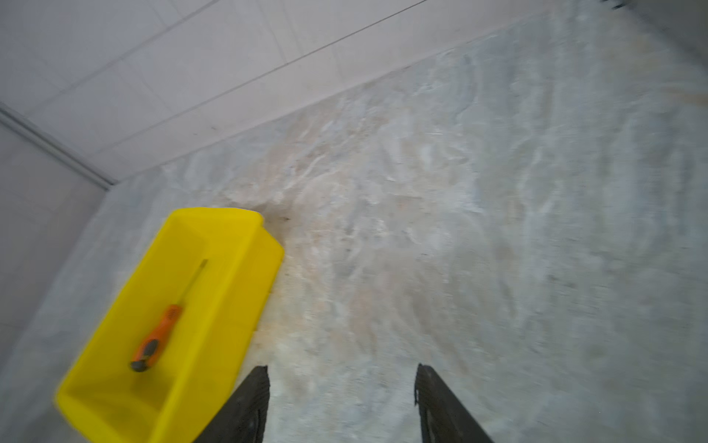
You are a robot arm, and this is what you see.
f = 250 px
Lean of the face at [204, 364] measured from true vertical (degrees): 1 deg
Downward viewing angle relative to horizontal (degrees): 50 deg
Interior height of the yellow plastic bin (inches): 2.8 inches
